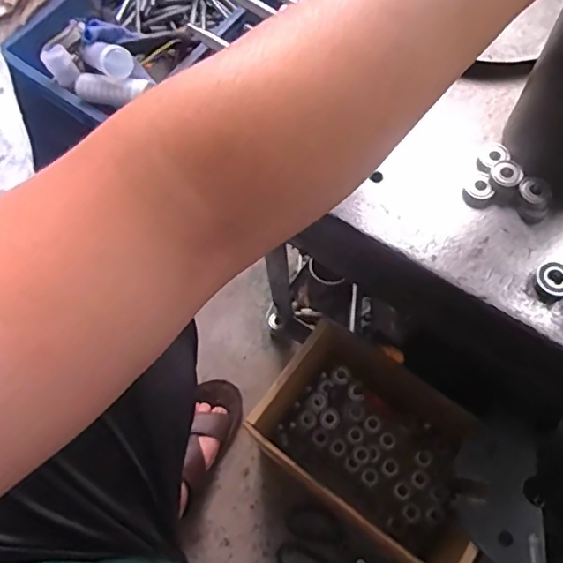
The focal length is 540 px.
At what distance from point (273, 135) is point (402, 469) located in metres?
0.738

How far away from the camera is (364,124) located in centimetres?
24.0

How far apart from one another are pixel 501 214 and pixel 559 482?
0.514m

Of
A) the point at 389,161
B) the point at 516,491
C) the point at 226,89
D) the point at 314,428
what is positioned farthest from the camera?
the point at 314,428

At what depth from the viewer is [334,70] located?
22.4cm

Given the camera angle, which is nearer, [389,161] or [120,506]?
[120,506]

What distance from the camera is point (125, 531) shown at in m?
0.483

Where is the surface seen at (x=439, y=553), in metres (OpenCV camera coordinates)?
(0.225, 0.386, 0.768)

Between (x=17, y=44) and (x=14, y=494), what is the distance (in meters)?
0.779

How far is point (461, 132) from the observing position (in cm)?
57.0

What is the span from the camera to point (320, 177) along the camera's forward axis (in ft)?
0.812

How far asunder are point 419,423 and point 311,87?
739mm

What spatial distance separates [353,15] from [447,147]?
1.196ft

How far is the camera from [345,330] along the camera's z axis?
899 mm

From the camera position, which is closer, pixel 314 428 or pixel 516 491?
pixel 516 491

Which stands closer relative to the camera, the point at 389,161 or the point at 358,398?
the point at 389,161

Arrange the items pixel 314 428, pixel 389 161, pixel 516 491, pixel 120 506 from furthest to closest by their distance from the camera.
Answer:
pixel 314 428 > pixel 516 491 > pixel 389 161 > pixel 120 506

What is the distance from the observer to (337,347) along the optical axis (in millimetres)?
899

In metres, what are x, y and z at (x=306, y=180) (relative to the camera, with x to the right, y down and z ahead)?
(0.011, -0.046, 0.242)

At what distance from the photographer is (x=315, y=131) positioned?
8.82 inches

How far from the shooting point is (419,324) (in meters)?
0.848

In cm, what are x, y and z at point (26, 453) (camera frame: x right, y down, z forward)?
(-9.9, 6.6, 21.1)

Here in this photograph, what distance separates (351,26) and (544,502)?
82.9 centimetres
